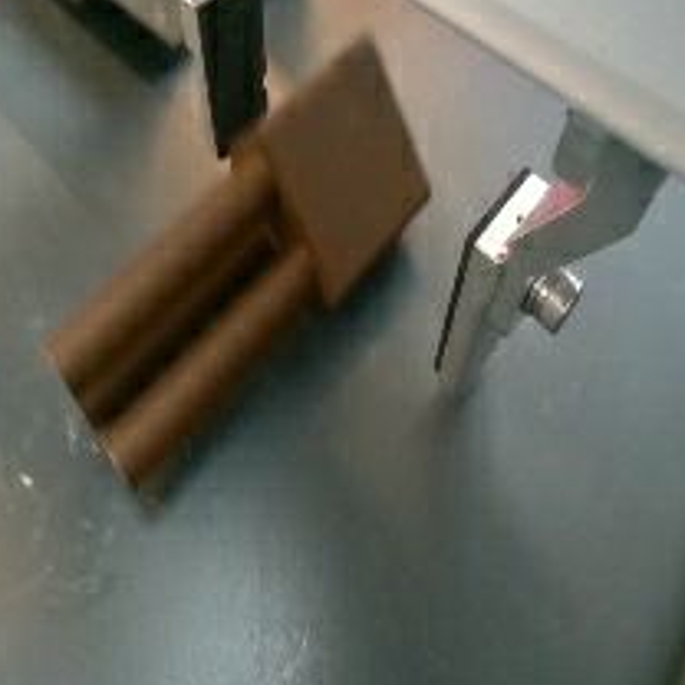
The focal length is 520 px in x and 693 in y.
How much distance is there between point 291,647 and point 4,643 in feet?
0.209

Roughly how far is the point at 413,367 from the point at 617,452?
54 mm

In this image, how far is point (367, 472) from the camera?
0.427 feet

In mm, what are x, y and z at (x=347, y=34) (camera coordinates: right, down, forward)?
(2, -93, 206)

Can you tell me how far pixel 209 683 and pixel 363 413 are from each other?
0.197ft

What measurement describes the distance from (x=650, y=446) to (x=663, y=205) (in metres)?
0.069

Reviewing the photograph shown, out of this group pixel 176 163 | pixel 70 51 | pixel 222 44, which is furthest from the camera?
pixel 70 51

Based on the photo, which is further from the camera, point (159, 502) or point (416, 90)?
point (416, 90)

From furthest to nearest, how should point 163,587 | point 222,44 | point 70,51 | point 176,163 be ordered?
point 70,51, point 176,163, point 222,44, point 163,587

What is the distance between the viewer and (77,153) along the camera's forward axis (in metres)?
0.174

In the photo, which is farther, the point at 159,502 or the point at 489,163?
the point at 489,163

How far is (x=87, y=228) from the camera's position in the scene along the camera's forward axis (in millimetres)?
160

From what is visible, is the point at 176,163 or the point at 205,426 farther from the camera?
the point at 176,163

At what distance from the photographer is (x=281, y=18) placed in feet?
0.687

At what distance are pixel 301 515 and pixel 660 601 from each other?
3.26 inches

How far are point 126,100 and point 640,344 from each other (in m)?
0.182

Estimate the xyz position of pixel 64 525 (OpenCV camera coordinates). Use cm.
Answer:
(-6.8, 3.3, 12.1)

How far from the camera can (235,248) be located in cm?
12.5

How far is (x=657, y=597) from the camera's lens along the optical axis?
0.120m

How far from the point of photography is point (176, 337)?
12.4 cm

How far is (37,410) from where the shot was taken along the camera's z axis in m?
0.133

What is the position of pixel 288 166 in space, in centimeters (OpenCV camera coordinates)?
(-1.3, -3.2, 12.3)

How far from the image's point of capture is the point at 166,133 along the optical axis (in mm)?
179
